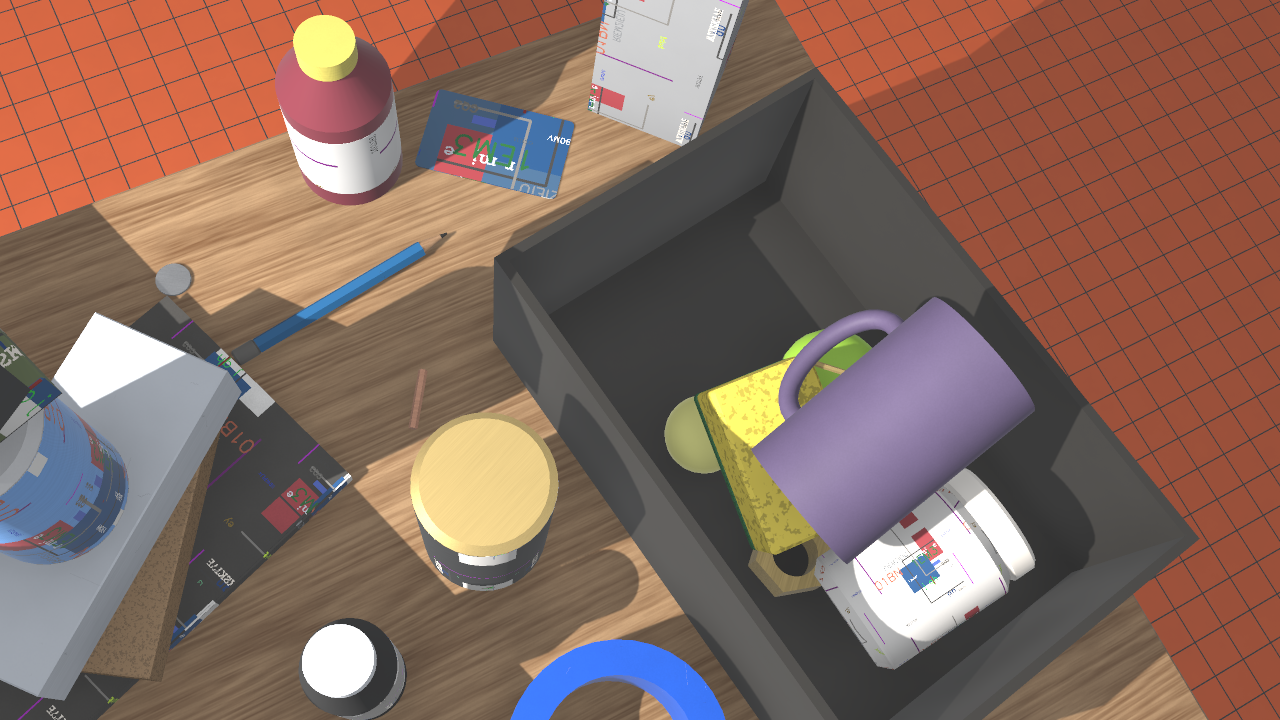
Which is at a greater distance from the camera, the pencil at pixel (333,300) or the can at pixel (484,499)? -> the pencil
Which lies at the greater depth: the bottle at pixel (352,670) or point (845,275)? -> point (845,275)
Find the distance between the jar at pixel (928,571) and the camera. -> 57.9 cm
